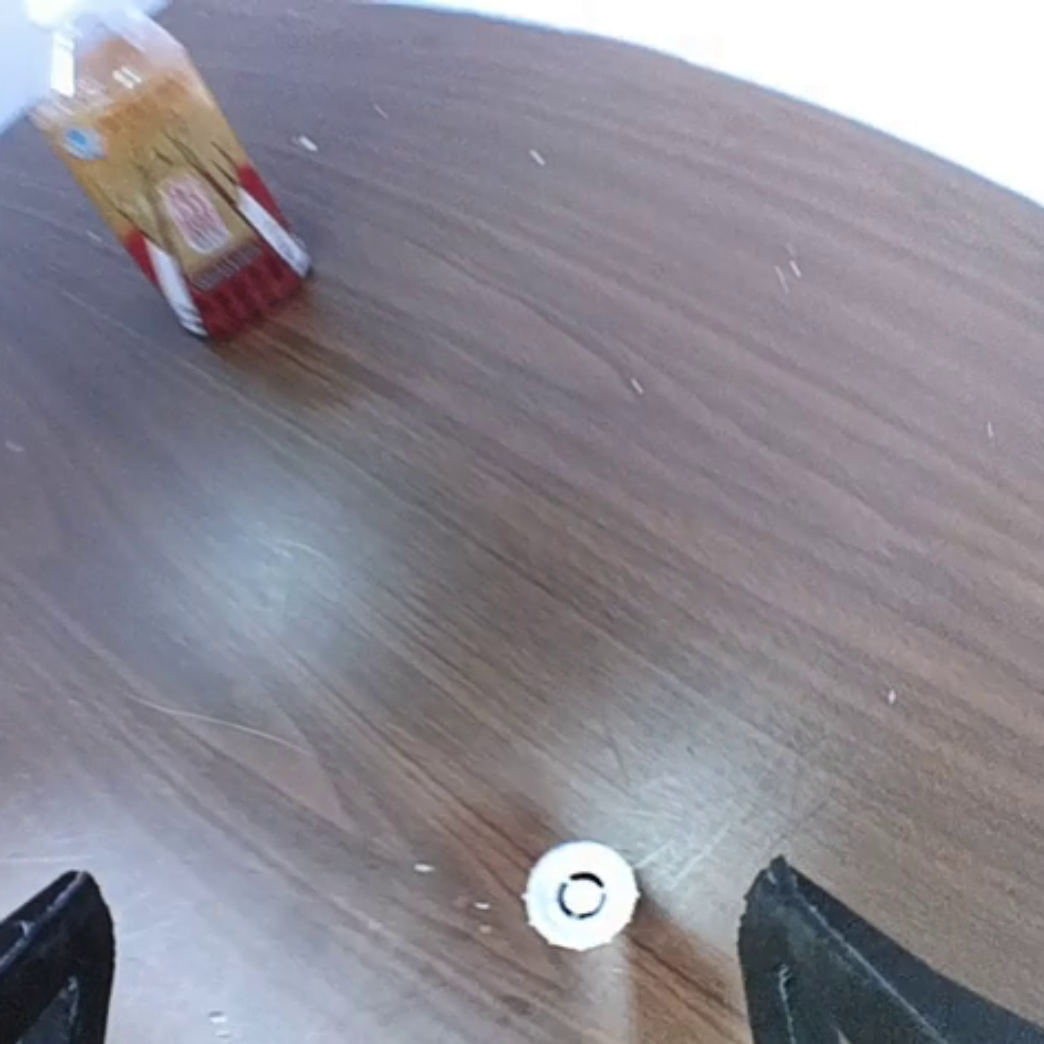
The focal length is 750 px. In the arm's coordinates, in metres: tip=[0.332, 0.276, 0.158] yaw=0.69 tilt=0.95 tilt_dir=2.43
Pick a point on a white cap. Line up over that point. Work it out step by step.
White cap: pixel (585, 894)
Going straight down, the gripper lands at: (529, 918)
Gap right in the image ≈ 0.018 m
Gap up in the image ≈ 0.006 m
Image right, in the arm's axes = (cos(yaw), sin(yaw)) = (cos(0.69), sin(0.69)) = (0.771, 0.637)
Image up, in the arm's axes = (-sin(yaw), cos(yaw)) = (-0.637, 0.771)
Move = gap right × image right + gap up × image up = 0.018 × (0.771, 0.637) + 0.006 × (-0.637, 0.771) = (0.010, 0.016) m
Goal = tip + move = (0.332, 0.276) + (0.010, 0.016) = (0.342, 0.292) m
Distance to move = √(0.010² + 0.016²) = 0.019 m
Lined up before the move (within 0.02 m)? 0.019 < 0.02, so yes
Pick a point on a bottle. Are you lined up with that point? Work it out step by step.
Bottle: pixel (127, 116)
Going straight down, the gripper lands at: (529, 918)
Gap right in the image ≈ -0.105 m
Gap up in the image ≈ 0.247 m
Image right, in the arm's axes = (cos(yaw), sin(yaw)) = (cos(0.69), sin(0.69)) = (0.771, 0.637)
Image up, in the arm's axes = (-sin(yaw), cos(yaw)) = (-0.637, 0.771)
Move = gap right × image right + gap up × image up = -0.105 × (0.771, 0.637) + 0.247 × (-0.637, 0.771) = (-0.238, 0.124) m
Goal = tip + move = (0.332, 0.276) + (-0.238, 0.124) = (0.094, 0.400) m
Distance to move = √((-0.238)² + 0.124²) = 0.268 m
Lined up (within 0.02 m)? 0.268 ≥ 0.02, so no
